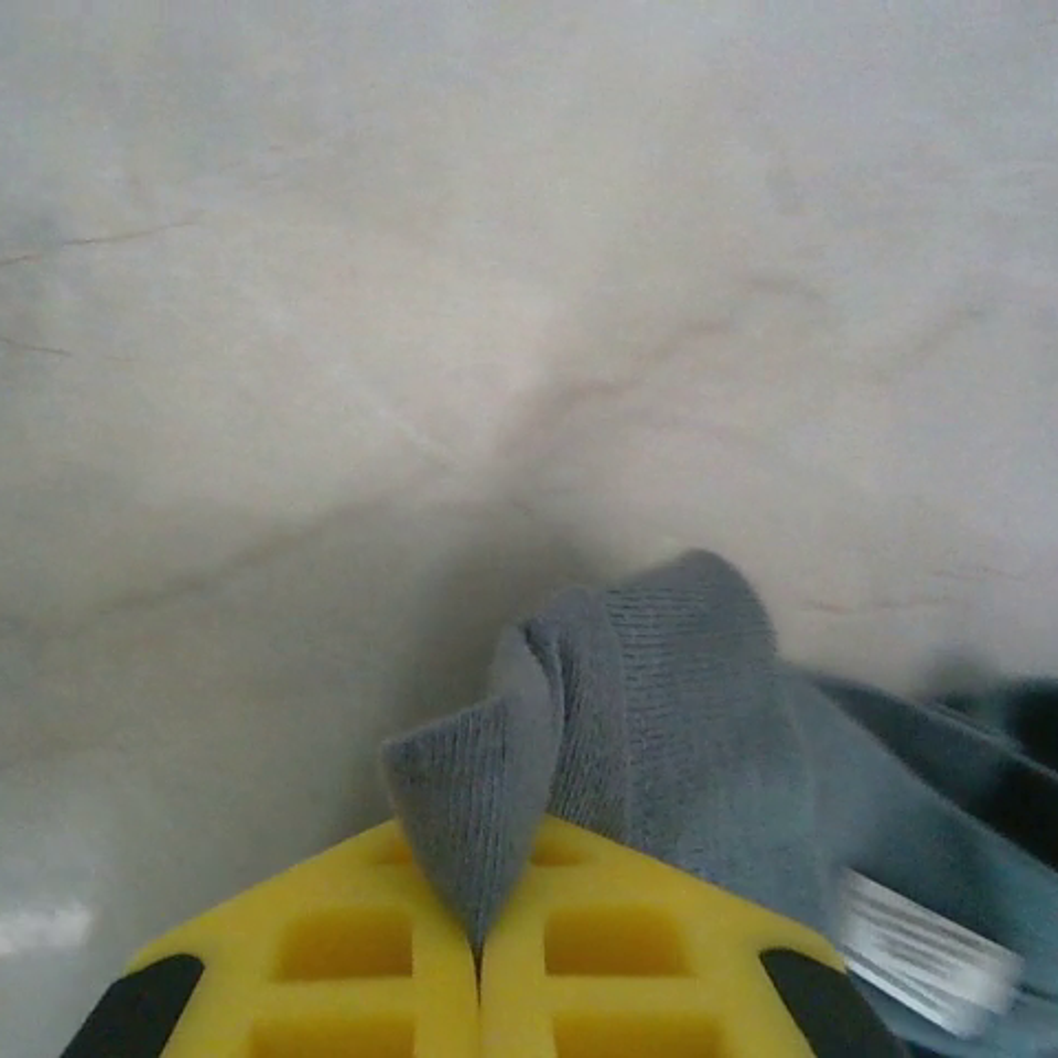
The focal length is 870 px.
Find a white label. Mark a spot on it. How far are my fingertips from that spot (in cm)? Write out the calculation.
Where the fingertips would meet: at (477, 859), depth ≈ 9.3 cm
White label: at (946, 970), depth ≈ 14.1 cm
Forward = object depth − fingertip depth = 14.1 − 9.3 = 4.8 cm
Right of the fingertips ≈ 7.8 cm
Down from the fingertips ≈ 3.7 cm
Distance = √(forward² + right² + down²) = √(4.8² + 7.8² + 3.7²) = 9.9 cm
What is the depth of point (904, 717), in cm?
17.1
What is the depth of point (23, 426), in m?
0.086
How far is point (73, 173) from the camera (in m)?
0.084
